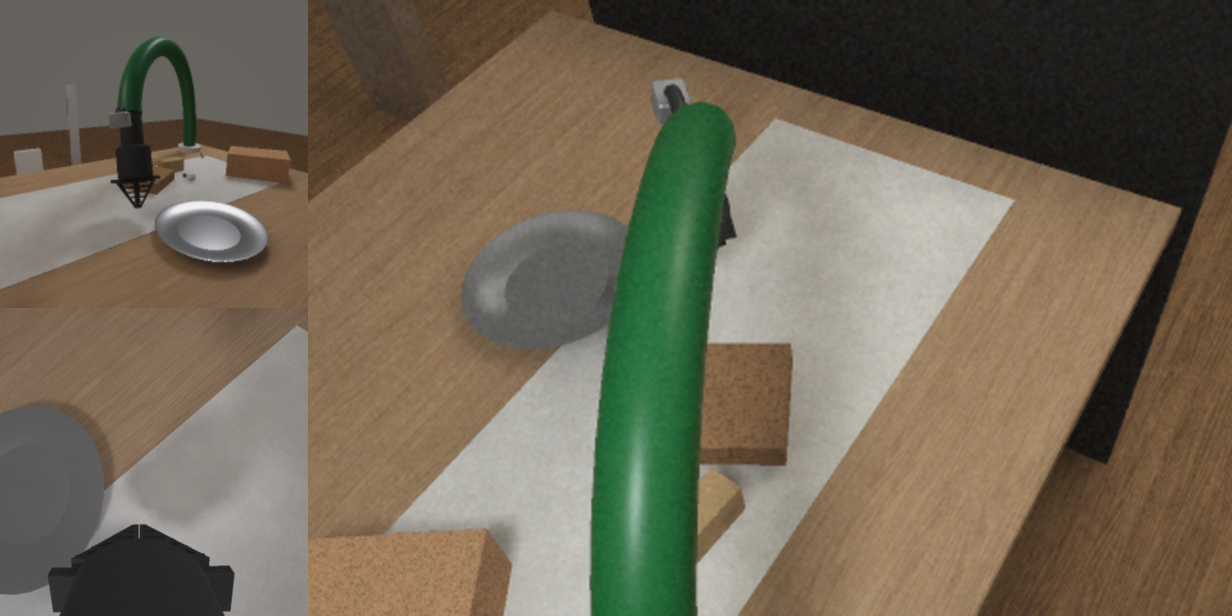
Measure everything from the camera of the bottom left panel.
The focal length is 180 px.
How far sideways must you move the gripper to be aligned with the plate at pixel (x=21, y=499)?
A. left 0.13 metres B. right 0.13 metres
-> A. left 0.13 metres
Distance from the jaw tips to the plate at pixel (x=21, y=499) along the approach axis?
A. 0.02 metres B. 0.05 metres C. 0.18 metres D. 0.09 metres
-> B. 0.05 metres
